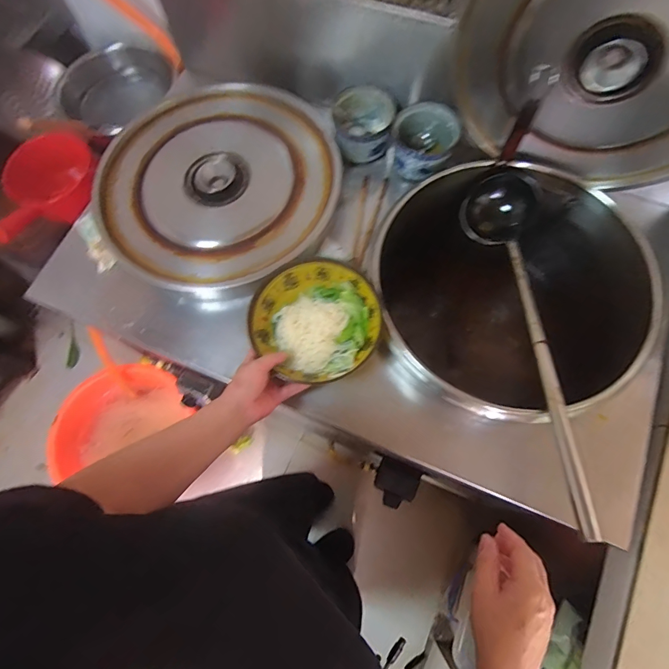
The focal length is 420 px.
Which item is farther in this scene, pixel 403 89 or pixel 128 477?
pixel 403 89

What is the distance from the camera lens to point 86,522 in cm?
39.0

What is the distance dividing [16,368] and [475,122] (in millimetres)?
1678

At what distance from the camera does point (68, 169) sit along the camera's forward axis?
1.00 metres

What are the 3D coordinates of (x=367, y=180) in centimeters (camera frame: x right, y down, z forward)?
(6.7, -31.1, 84.0)

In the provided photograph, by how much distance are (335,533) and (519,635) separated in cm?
108.9

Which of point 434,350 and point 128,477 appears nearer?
point 128,477

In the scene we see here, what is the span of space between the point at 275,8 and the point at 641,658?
4.494ft

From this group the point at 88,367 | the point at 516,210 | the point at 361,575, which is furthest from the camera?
the point at 88,367

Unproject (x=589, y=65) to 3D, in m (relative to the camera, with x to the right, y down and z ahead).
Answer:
(0.380, -0.401, 0.618)

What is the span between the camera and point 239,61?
1.07m

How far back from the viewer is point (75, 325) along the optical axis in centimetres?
156.8

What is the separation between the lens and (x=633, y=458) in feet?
2.18

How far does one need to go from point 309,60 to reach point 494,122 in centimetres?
50.0

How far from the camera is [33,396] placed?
1.49 metres

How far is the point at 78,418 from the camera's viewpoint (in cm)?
119.0

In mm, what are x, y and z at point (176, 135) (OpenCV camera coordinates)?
(-317, -399, 833)

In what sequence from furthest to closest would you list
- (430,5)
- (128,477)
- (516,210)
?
(516,210) → (430,5) → (128,477)

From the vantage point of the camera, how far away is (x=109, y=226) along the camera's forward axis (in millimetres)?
773

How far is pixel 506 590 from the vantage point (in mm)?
406

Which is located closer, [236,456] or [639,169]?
[639,169]

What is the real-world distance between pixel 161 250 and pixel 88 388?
652 mm

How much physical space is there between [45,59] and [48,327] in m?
0.94
